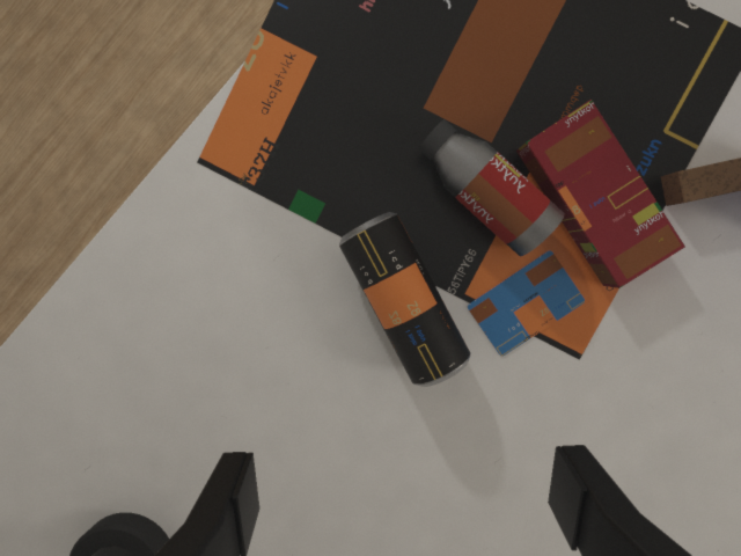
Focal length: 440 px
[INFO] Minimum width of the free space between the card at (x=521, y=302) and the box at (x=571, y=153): 19mm
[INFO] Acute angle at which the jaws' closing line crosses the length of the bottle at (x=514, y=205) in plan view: 43°
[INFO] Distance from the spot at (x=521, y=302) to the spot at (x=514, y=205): 92mm
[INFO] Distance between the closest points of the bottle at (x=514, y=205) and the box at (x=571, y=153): 5mm
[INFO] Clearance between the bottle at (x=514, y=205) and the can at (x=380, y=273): 44mm
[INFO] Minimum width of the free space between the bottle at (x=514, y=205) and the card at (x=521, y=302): 16mm
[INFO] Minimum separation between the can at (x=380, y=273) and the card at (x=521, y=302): 24mm
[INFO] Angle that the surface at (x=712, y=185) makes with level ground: 0°
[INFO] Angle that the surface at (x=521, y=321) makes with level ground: 0°
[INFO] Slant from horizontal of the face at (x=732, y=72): 1°
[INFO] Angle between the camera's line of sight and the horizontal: 86°
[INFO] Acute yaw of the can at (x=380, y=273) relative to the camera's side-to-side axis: 62°
